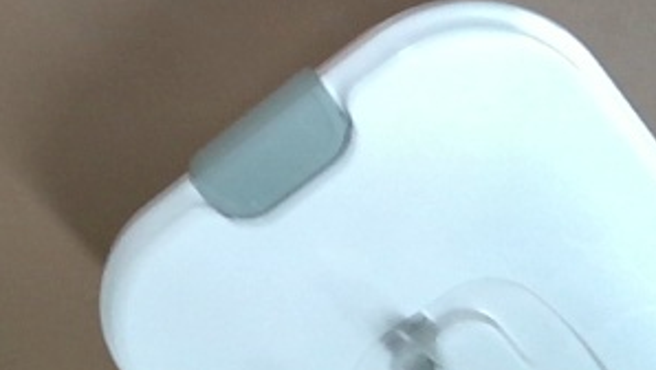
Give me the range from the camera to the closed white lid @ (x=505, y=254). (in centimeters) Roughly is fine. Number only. 35
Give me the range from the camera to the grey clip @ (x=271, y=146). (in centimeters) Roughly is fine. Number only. 34
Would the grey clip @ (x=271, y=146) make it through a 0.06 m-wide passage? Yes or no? Yes.
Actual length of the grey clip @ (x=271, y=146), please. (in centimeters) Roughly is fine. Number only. 7
